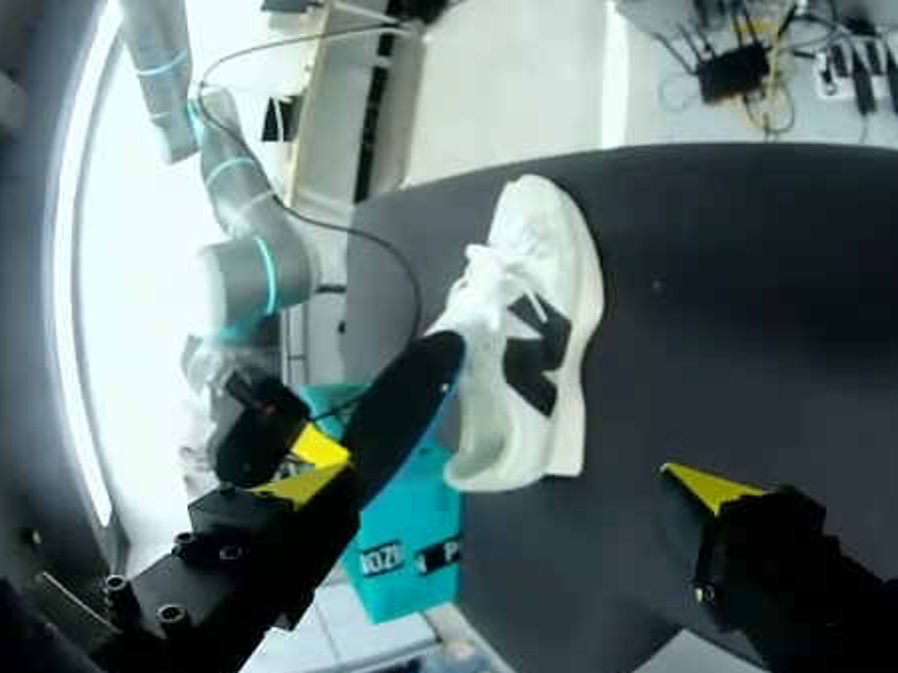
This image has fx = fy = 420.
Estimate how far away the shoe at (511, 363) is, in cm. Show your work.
Actual size ~ 28.1 cm
Opposite edges: (494, 490), (537, 175)
Apparent size = sqrt((537 - 494)**2 + (490 - 175)**2) = 318 px
Depth = focal length * actual size / apparent size = 420 * 28.1 / 318 = 37.1 cm
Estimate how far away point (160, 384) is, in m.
2.395
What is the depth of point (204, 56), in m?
2.132
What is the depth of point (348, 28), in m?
2.696
